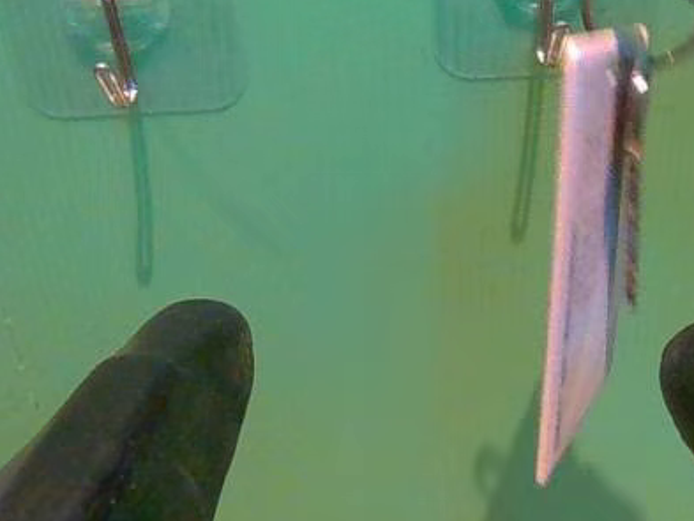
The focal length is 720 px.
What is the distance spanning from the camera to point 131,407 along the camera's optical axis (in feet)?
0.234

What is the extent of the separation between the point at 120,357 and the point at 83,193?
12.6 centimetres

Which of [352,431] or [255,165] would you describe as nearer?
[255,165]

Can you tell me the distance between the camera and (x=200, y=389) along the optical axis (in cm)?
8.3

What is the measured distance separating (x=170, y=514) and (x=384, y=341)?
0.477 feet

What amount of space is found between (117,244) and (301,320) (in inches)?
2.13

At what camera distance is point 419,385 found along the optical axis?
0.732 feet

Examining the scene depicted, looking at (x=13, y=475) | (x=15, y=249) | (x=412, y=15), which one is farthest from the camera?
(x=15, y=249)

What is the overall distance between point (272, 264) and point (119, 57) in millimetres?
65

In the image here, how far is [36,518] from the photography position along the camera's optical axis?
2.36 inches

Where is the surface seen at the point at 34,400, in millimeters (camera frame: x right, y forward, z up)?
(-92, 225, -42)

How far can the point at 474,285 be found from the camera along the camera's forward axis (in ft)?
0.685

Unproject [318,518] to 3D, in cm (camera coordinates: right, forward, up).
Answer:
(-0.9, 24.4, -8.7)

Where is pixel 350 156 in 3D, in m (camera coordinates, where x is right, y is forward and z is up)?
(0.001, 0.192, 0.027)

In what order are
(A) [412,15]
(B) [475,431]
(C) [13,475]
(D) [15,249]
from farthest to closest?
(B) [475,431] > (D) [15,249] > (A) [412,15] > (C) [13,475]

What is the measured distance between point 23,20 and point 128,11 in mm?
24

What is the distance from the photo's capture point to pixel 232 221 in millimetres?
200

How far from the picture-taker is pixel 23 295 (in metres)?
0.210

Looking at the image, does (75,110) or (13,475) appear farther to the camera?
(75,110)

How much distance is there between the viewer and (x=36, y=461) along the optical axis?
0.214 feet

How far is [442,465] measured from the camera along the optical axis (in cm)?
23.7

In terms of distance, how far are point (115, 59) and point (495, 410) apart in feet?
0.488

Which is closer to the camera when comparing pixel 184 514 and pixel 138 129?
pixel 184 514
